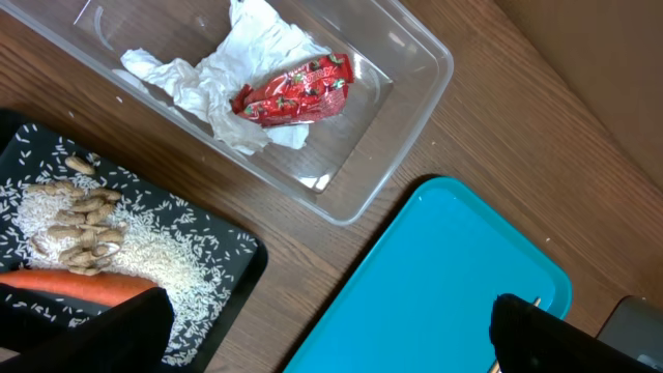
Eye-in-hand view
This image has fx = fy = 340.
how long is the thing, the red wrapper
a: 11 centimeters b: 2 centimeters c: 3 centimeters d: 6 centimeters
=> a
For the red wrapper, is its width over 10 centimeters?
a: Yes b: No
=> b
